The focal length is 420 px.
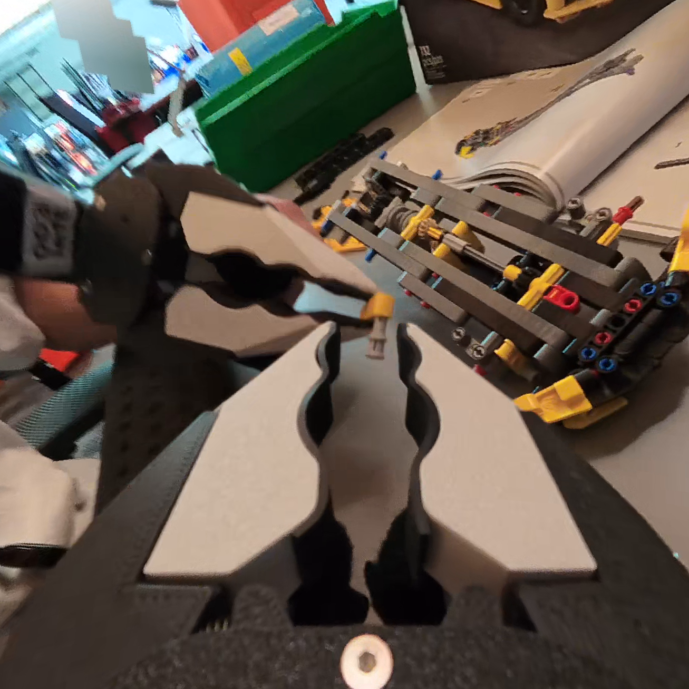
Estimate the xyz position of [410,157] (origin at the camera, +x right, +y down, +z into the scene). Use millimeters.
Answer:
(71, -188, 443)

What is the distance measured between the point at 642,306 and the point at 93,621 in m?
0.181

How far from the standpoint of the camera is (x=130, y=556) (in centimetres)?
6.6

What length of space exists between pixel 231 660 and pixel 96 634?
2.1 centimetres

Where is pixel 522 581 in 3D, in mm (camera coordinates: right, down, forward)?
(27, 35, 58)

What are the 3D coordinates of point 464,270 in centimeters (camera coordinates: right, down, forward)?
(7.0, -4.1, 24.0)

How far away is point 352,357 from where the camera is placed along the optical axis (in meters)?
0.272

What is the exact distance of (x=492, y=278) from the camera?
21.7cm

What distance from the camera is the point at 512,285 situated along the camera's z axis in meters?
0.201

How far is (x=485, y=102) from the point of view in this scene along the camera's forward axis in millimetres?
448

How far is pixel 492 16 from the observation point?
0.448 m

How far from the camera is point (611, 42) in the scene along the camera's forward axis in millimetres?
375

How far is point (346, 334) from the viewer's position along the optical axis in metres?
0.173

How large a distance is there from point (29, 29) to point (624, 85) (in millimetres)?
6642

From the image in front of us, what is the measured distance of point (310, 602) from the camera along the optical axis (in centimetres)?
17.2
